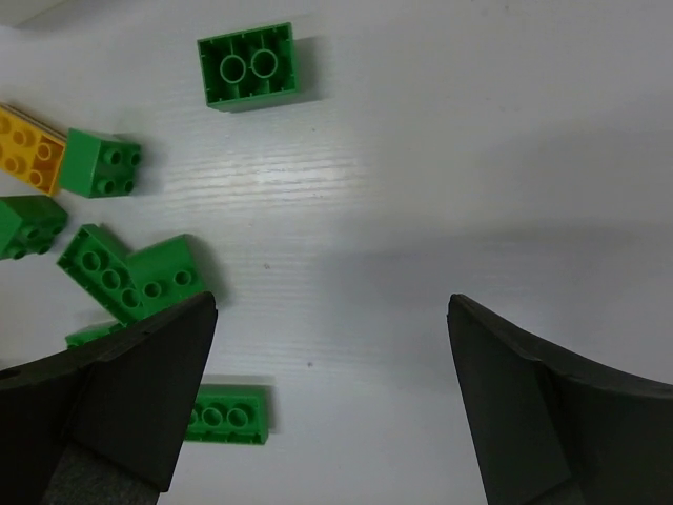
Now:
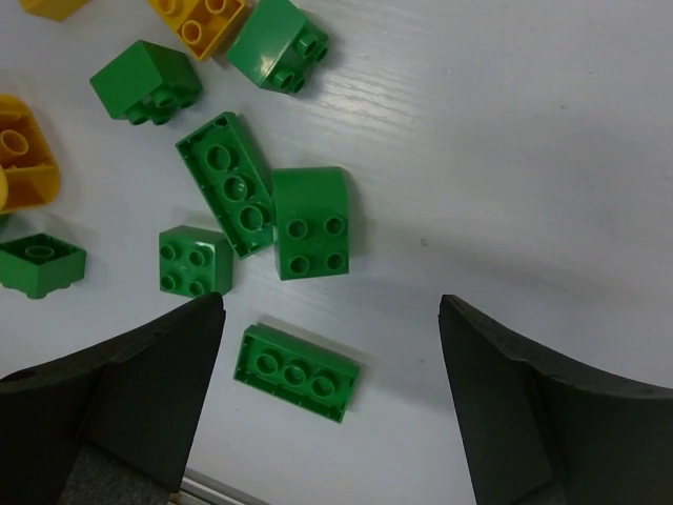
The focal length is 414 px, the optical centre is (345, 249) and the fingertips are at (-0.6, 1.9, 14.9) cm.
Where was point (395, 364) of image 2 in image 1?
[290, 376]
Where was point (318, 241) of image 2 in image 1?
[175, 294]
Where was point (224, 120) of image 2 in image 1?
[84, 231]
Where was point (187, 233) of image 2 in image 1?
[90, 329]
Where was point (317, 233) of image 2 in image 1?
[170, 288]
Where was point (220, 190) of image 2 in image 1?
[102, 285]
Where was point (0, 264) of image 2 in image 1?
out of view
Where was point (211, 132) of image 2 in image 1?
[82, 244]
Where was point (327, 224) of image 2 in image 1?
[176, 278]
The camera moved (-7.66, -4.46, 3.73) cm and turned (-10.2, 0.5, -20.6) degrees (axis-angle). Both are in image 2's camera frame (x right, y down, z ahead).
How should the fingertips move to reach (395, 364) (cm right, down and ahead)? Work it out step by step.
Same point in image 1: (290, 376)
Lens distortion: small
Without the rotation = (290, 376) rotated by (10.2, -0.5, 20.6) degrees = (261, 274)
Disparity in x = 261 − 395 = -134 px
Pixels from centre = 261 − 345 = -84 px
Depth = (focal length × move right − pixels from centre × move ahead) ÷ disparity = (414 × (-7.66) − (-84) × 3.73) ÷ (-134) = (-3171.24 − (-313.32)) ÷ (-134) = -2857.92 ÷ (-134) = 21.3 cm
Right of the camera = (x − centre x) × depth ÷ focal length = (395 − 345) × 21.3 ÷ 414 = 2.6 cm
Down from the camera = (y − centre y) × depth ÷ focal length = (364 − 249) × 21.3 ÷ 414 = 5.9 cm
Offset = (right, down, depth) − fingertips = (2.6, 5.9, 21.3) − (-0.6, 1.9, 14.9) = (3.2, 4.0, 6.4) cm
Between the fingers? no
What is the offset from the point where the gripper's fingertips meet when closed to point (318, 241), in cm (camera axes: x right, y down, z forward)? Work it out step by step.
Same point in image 1: (175, 294)
Lens distortion: small
Without the rotation = (175, 294) rotated by (10.2, -0.5, 20.6) degrees = (177, 157)
Disparity in x = 177 − 318 = -141 px
Pixels from centre = 177 − 345 = -168 px
Depth = (focal length × move right − pixels from centre × move ahead) ÷ disparity = (414 × (-7.66) − (-168) × 3.73) ÷ (-141) = (-3171.24 − (-626.64)) ÷ (-141) = -2544.6 ÷ (-141) = 18.0 cm
Right of the camera = (x − centre x) × depth ÷ focal length = (318 − 345) × 18.0 ÷ 414 = -1.2 cm
Down from the camera = (y − centre y) × depth ÷ focal length = (241 − 249) × 18.0 ÷ 414 = -0.3 cm
Offset = (right, down, depth) − fingertips = (-1.2, -0.3, 18.0) − (-0.6, 1.9, 14.9) = (-0.6, -2.2, 3.1) cm
Between the fingers? no
